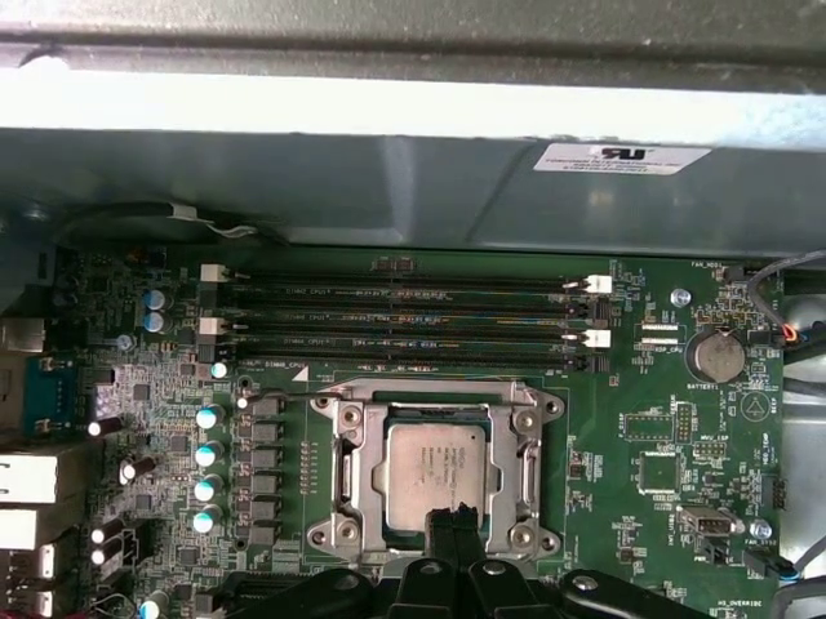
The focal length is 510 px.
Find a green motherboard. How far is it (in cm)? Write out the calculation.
Pixel: (654, 355)
Edges: (119, 431), (779, 433)
Span in the image = sqrt((779 - 119)^2 + (433 - 431)^2) = 660 px
True span ≈ 27.3 cm
Depth = focal length * true span / span in the image = 510 * 27.3 / 660 = 21.1 cm
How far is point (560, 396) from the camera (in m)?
0.209
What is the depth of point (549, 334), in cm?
20.7
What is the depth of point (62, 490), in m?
0.185
